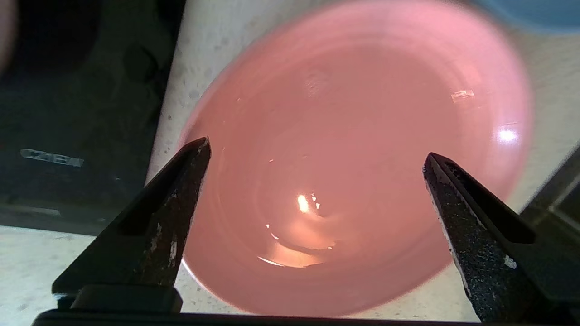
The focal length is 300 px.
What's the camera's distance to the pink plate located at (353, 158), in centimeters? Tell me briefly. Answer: It's about 16.7cm away.
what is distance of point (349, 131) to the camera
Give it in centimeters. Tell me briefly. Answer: It's 15.9cm away.
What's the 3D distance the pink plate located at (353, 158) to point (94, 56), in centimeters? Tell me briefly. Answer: Looks like 13.1cm.
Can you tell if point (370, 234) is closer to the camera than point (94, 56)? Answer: No
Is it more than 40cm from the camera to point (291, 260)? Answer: No
